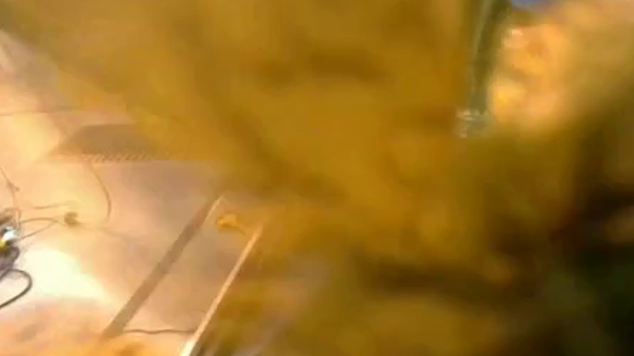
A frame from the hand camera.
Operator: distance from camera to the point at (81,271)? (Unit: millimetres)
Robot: 1803 mm
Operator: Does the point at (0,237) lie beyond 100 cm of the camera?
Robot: yes
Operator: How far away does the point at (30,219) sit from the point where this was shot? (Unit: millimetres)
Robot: 2264 mm
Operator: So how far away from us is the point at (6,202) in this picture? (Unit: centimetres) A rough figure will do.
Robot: 245 cm
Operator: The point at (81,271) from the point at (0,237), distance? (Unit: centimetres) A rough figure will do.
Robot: 68 cm
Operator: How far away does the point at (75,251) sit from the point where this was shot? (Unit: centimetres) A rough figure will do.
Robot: 193 cm
